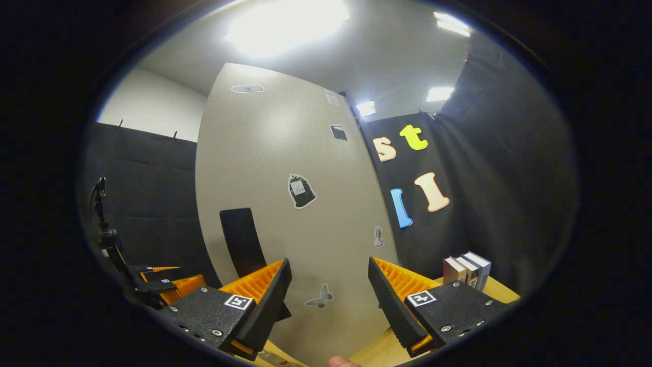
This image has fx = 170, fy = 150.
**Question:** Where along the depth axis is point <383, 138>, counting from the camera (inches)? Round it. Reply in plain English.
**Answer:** The depth of point <383, 138> is 47 in.

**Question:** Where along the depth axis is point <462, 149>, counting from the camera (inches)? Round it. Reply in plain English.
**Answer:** The depth of point <462, 149> is 32 in.

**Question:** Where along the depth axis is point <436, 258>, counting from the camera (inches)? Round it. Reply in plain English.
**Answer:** The depth of point <436, 258> is 28 in.

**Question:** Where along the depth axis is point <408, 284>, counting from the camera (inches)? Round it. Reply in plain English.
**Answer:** The depth of point <408, 284> is 3 in.

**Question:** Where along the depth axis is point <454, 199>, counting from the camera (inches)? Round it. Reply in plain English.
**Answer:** The depth of point <454, 199> is 33 in.

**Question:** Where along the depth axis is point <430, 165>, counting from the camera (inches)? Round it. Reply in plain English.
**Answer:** The depth of point <430, 165> is 39 in.

